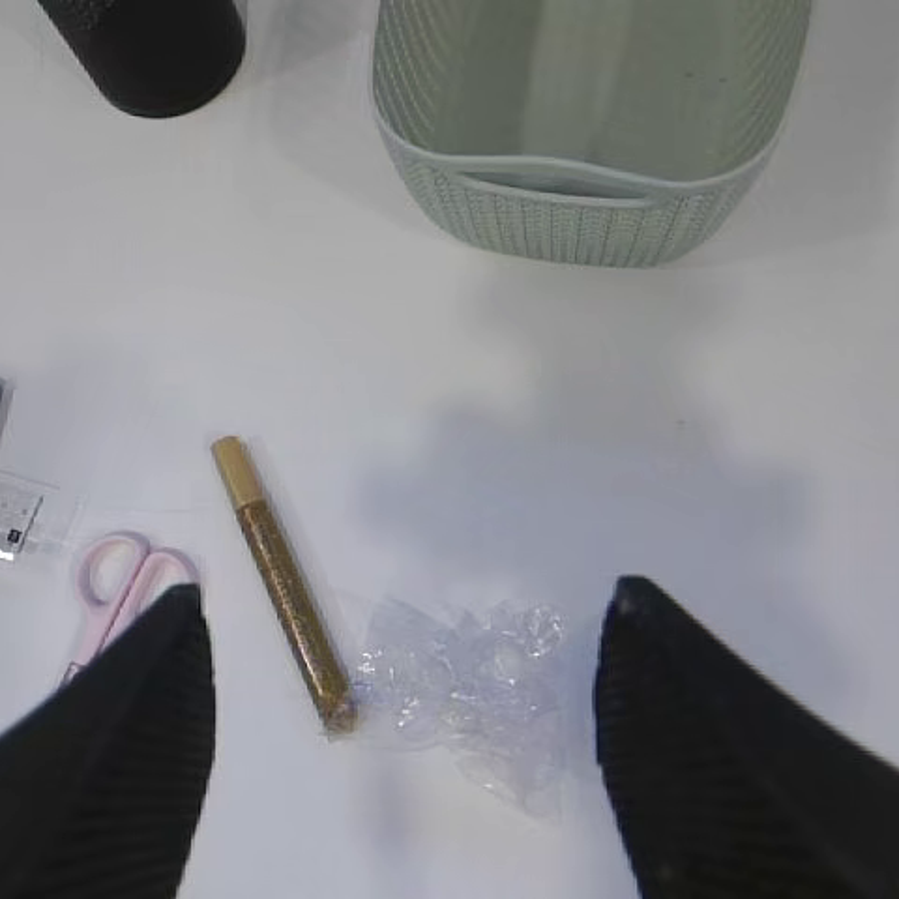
(1) Measure how far the green woven basket at <592, 103> sits above or below the gripper's centerline in the wrist view. I need it in centimeters.
Solution: 3 centimeters up.
(2) I need the approach-axis distance from the fingertips to the green woven basket at <592, 103>. I need it in centimeters.
Solution: 34 centimeters.
(3) The gold pen at <283, 587>, relative to the gripper: left side or right side?
Solution: Left.
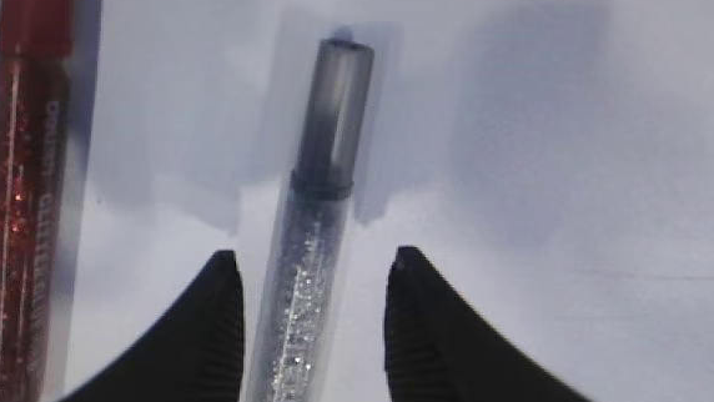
(4) The red glitter glue at <26, 175>, relative to the gripper: left side or right side?
Solution: Left.
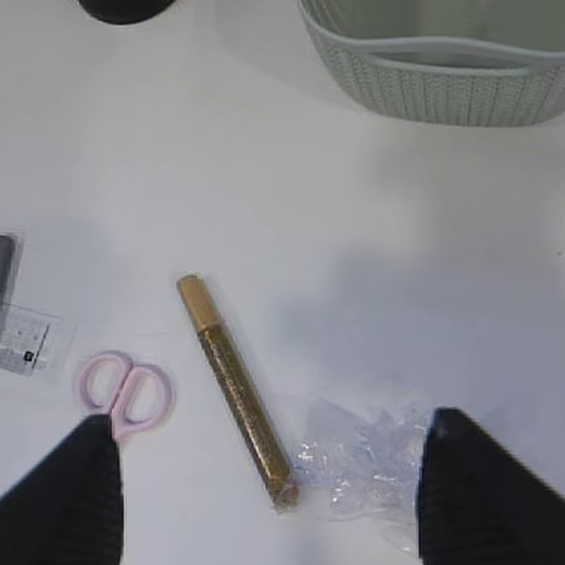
(5) The crumpled plastic sheet at <365, 464>, relative to the gripper: left side or right side?
Solution: Right.
